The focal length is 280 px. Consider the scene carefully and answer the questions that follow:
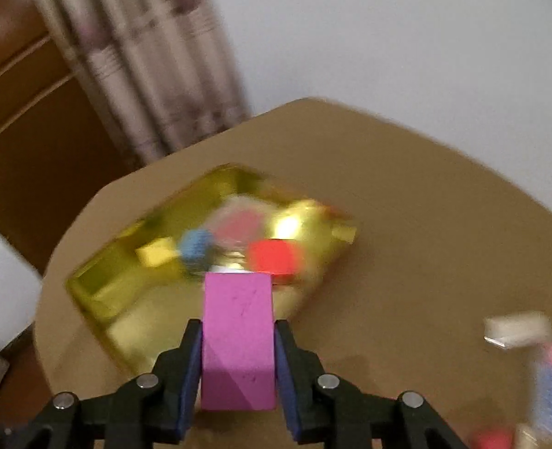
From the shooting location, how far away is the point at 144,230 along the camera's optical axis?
11.30 inches

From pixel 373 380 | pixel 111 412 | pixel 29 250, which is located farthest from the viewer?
pixel 29 250

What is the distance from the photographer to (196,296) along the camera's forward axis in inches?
11.17

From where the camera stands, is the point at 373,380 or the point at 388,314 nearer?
the point at 373,380

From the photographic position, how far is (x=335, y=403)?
66 mm

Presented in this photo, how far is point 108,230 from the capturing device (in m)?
0.383

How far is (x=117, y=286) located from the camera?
28.5 cm

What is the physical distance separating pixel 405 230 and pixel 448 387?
18.8 centimetres

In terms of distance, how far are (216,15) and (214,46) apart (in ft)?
0.354

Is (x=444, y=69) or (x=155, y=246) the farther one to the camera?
(x=444, y=69)

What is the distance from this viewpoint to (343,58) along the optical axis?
51.1cm

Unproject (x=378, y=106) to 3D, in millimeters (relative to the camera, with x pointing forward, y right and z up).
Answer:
(527, 217, 244)

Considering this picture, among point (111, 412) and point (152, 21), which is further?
point (152, 21)

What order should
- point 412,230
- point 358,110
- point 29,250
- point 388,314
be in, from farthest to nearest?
point 29,250 → point 358,110 → point 412,230 → point 388,314

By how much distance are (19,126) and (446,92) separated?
1076mm

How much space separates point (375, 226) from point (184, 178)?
0.979 feet

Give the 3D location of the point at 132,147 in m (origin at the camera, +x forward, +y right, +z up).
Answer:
(0.769, -0.431, 0.245)

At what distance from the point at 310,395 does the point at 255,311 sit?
0.052 meters

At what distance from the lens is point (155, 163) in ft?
1.613

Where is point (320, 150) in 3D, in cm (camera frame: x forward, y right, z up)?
(46.0, 7.5, 12.4)

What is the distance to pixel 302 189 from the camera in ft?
1.301

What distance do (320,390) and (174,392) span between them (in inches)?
1.72

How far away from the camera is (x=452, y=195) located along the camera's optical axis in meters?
0.349
